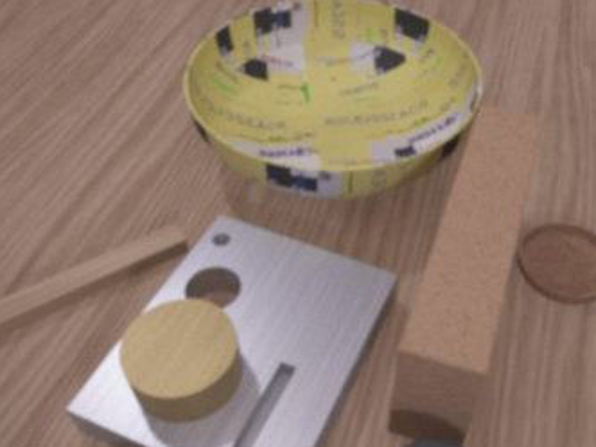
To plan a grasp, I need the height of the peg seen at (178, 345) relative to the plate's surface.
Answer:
0.8 inches
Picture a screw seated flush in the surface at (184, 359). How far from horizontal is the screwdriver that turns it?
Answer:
90 degrees
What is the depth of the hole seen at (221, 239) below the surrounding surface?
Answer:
0.3 inches
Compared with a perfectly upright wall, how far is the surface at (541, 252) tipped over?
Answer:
90 degrees
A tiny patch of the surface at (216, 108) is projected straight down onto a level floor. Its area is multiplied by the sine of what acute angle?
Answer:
46 degrees
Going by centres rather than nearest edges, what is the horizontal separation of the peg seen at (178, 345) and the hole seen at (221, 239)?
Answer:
2.9 inches
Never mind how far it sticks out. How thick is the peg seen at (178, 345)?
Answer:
1.8 inches
